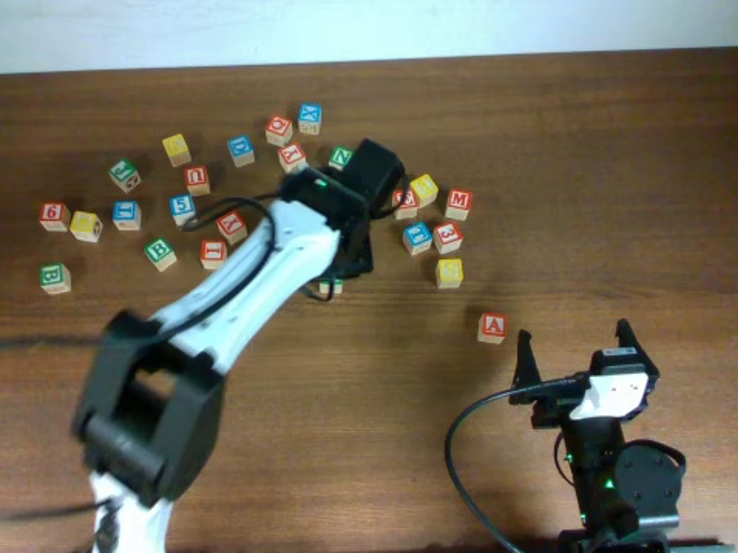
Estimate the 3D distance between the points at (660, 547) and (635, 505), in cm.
9.9
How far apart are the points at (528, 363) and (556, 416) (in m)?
0.059
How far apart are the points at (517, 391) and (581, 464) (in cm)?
9.1
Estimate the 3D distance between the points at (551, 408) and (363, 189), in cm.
28.6
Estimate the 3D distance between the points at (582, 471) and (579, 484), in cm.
1.3
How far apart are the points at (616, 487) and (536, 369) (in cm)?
14.9
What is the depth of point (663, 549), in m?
0.648
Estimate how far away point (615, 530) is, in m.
0.625
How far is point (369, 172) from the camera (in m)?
0.698
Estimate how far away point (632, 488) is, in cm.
59.5
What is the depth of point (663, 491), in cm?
59.3
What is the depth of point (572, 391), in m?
0.704
